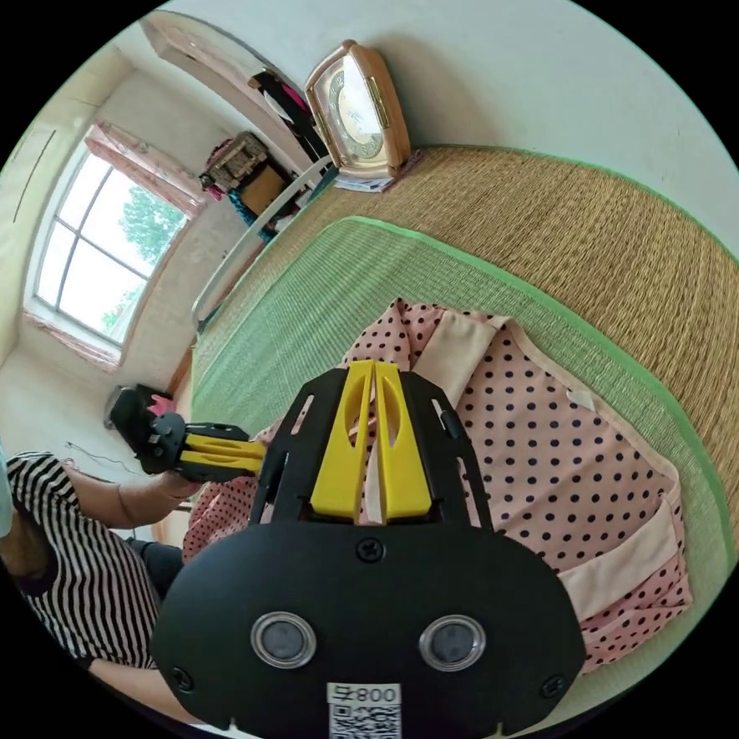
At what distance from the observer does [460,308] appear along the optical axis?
0.249 meters

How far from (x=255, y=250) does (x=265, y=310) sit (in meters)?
2.402

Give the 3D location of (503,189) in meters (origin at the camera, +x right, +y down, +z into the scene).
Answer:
(0.210, -0.280, 0.265)

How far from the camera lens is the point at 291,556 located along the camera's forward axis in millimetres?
41

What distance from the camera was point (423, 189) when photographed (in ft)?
1.234

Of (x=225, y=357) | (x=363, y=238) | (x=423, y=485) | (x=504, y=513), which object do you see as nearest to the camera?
(x=423, y=485)

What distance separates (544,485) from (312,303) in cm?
44.4

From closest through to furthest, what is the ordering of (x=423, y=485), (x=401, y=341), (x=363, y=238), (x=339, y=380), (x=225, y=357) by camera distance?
(x=423, y=485), (x=339, y=380), (x=401, y=341), (x=363, y=238), (x=225, y=357)

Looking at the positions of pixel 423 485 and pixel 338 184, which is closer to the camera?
pixel 423 485

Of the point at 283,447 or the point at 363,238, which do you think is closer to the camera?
the point at 283,447

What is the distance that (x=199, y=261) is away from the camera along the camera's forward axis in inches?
85.13

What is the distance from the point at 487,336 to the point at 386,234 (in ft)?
0.939

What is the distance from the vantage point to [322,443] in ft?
0.248

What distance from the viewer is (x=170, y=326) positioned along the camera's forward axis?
95.80 inches

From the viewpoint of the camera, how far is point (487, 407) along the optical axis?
19.8 centimetres

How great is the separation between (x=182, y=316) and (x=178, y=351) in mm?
578

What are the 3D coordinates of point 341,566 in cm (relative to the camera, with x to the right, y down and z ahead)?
(-0.6, 4.3, 4.1)

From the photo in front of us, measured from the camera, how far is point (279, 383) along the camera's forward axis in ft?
1.311

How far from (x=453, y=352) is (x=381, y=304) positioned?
0.461ft

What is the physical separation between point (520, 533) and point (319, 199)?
3.148 feet

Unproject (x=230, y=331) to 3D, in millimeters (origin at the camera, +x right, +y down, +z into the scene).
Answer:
(-439, -118, 656)

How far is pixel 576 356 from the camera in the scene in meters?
0.162

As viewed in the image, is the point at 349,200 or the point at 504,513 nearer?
the point at 504,513
